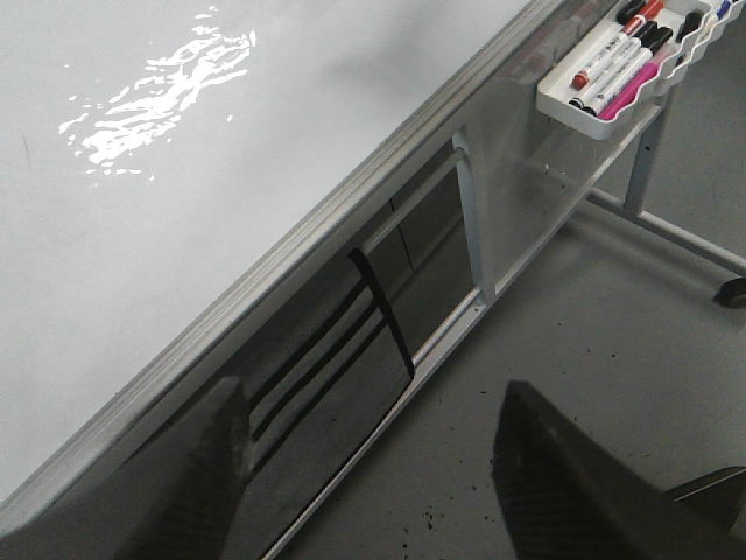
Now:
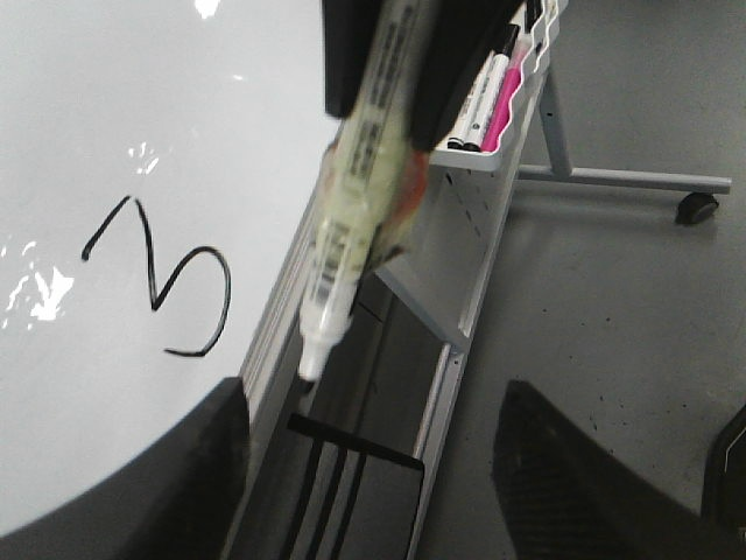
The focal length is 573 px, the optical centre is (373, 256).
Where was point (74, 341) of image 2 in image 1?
[260, 74]
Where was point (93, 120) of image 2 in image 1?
out of view
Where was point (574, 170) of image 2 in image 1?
[643, 213]
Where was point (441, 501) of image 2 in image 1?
[395, 441]
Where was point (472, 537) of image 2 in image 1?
[409, 481]
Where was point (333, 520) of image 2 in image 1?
[342, 356]
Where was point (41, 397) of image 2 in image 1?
[223, 101]
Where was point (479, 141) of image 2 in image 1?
[598, 110]
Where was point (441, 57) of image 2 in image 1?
moved
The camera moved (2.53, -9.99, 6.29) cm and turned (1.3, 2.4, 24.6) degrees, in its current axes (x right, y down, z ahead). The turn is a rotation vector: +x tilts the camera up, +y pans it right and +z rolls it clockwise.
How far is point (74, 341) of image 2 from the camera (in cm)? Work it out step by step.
In image 1: (260, 74)
Lens distortion: small
With the camera's turn undone = (260, 74) rotated by (-1.3, -2.4, -24.6) degrees = (173, 155)
Disparity in y = 155 - 341 = -186 px
Pixels from centre = 155 - 256 = -101 px
Depth = (focal length * move down - pixels from centre * move ahead) / disparity = (573 * (-9.99) - (-101) * 6.29) / (-186) = (-5724.27 - (-635.29)) / (-186) = -5088.98 / (-186) = 27.4 cm
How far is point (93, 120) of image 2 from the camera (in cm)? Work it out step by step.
In image 1: out of view, so can't triangulate
Depth by eye ~ 29.2 cm
